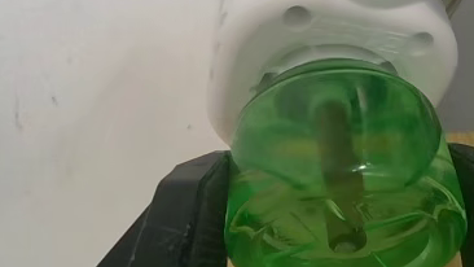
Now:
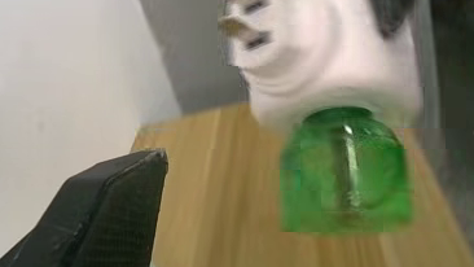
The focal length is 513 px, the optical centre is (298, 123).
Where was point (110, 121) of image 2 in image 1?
hidden
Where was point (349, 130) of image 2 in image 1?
moved
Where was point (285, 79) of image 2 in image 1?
moved
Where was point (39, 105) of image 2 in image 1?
[190, 102]
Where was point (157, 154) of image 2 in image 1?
on the gripper
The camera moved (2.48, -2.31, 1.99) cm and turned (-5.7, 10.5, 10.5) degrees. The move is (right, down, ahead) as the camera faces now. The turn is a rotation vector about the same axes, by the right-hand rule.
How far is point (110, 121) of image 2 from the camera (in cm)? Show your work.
Match in image 1: hidden, so can't triangulate
Depth by eye ≈ 54.0 cm
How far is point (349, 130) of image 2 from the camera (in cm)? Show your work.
Match in image 1: it moved, so can't triangulate
Depth by eye ≈ 13.5 cm
